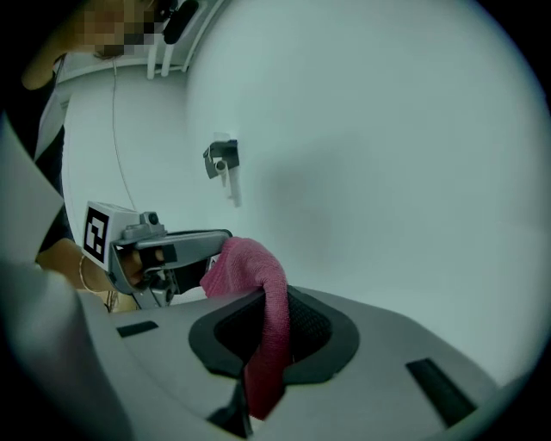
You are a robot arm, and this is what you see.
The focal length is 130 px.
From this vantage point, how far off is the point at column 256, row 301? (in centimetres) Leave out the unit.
7.7
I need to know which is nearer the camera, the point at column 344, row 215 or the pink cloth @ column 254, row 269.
pink cloth @ column 254, row 269
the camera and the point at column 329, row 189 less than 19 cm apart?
no
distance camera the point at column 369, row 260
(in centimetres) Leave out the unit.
25.2
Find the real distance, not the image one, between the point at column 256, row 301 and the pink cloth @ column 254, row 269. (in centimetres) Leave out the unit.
2.9
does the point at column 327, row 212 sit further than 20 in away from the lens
no
